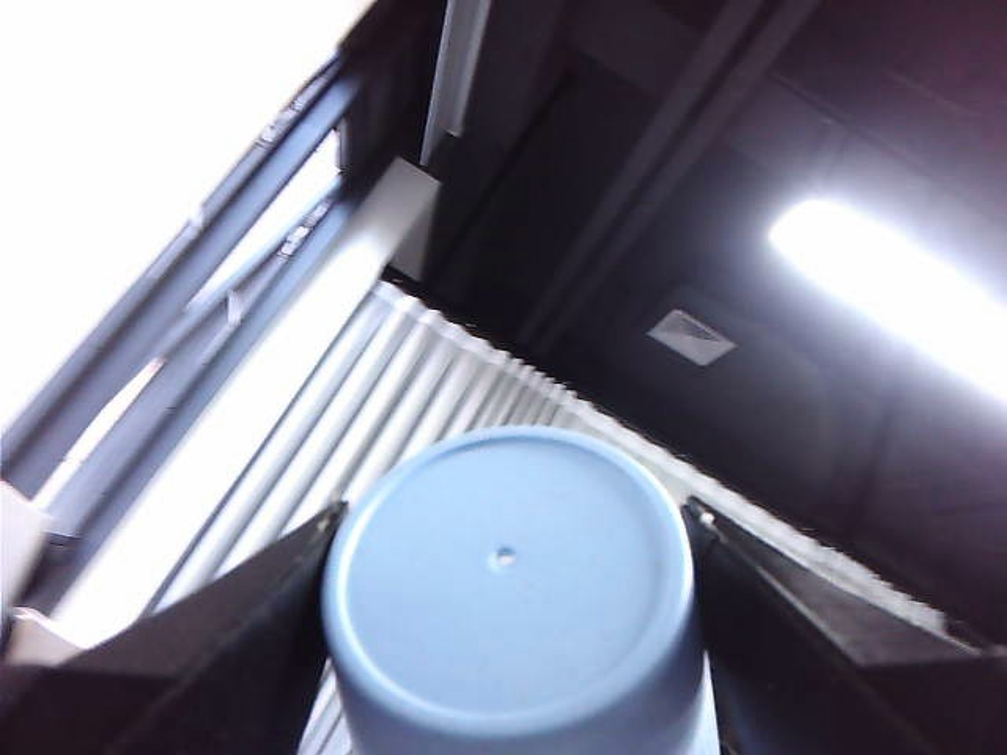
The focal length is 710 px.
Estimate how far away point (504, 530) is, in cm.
10.9
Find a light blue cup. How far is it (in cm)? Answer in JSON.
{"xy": [509, 612], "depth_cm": 9.9}
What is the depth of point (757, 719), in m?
0.101
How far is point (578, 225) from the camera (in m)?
3.185
